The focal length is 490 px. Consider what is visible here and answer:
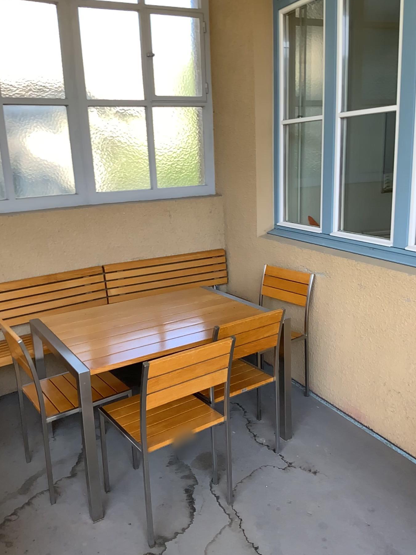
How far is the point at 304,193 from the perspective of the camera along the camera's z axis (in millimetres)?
4031

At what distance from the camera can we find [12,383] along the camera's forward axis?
348 cm

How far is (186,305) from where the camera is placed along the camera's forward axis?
9.82 ft

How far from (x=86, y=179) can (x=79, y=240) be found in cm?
48

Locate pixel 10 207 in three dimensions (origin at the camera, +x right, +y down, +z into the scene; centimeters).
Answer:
(-140, -49, 348)

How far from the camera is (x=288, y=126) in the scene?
3733 mm

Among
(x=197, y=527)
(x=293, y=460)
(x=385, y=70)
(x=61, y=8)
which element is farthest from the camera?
(x=385, y=70)

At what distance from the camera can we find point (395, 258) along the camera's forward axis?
8.73 ft

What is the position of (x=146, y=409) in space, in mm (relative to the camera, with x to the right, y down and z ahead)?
(-263, 568, 2144)

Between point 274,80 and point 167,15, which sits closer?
point 274,80

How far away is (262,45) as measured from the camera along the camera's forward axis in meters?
3.45

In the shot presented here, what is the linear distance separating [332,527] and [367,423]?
34.9 inches

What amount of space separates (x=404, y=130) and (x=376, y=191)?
5.91 ft

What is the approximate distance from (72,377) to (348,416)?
169cm

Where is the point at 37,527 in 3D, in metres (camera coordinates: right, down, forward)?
(-0.77, 1.13, 2.26)

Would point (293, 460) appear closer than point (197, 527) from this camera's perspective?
No

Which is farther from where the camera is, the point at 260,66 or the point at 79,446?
the point at 260,66

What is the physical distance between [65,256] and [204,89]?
5.92 ft

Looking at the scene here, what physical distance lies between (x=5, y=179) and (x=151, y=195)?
1.10 m

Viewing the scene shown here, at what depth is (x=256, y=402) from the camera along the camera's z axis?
330cm

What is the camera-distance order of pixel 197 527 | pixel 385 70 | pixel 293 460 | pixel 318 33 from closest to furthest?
pixel 197 527 < pixel 293 460 < pixel 318 33 < pixel 385 70

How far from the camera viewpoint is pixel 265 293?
3499 millimetres

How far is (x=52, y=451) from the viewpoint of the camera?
2.86 metres
